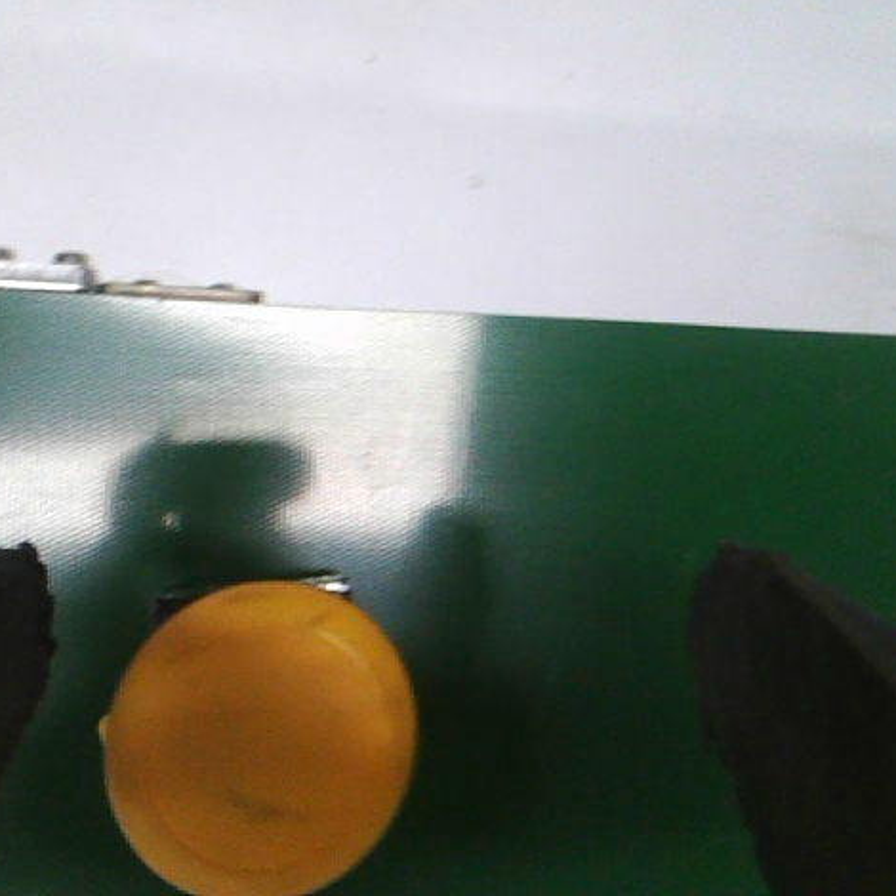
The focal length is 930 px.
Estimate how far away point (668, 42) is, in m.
0.287
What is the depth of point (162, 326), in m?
0.189
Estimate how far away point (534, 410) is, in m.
0.199
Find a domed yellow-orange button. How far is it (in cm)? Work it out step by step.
Pixel: (262, 734)
Edges: (105, 738), (414, 738)
Apparent size = 414 − 105 = 309 px
Actual size ≈ 4.1 cm
Distance = focal length × actual size ÷ apparent size = 930 × 4.1 ÷ 309 = 12.3 cm
